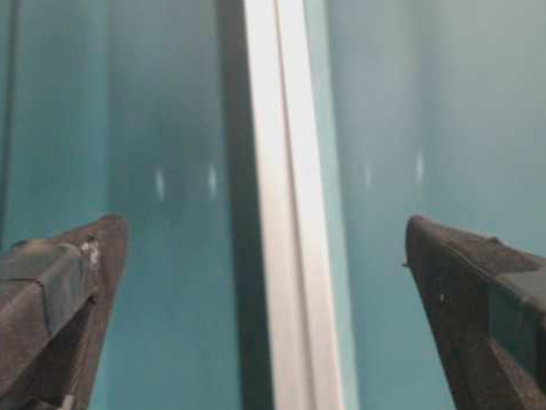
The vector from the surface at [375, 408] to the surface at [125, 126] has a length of 20.7 cm.
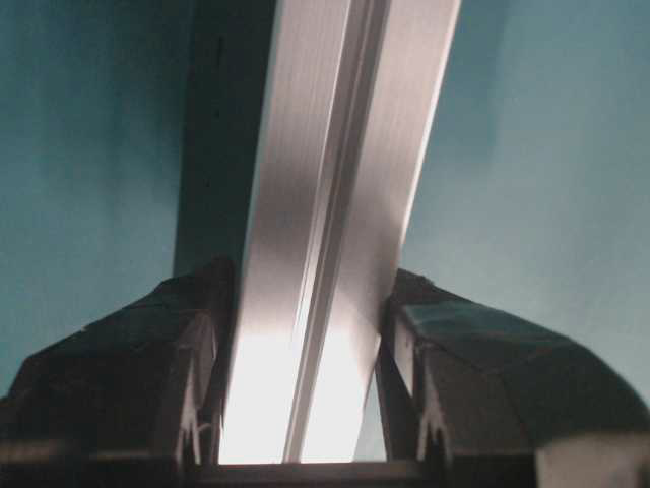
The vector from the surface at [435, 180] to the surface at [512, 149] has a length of 2.1 cm.
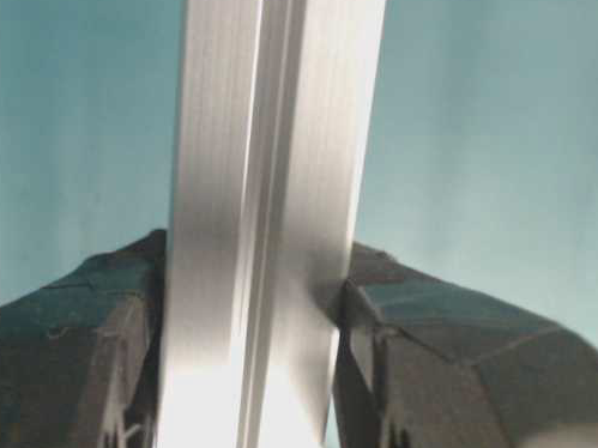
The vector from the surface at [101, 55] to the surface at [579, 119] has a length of 25.7 cm.
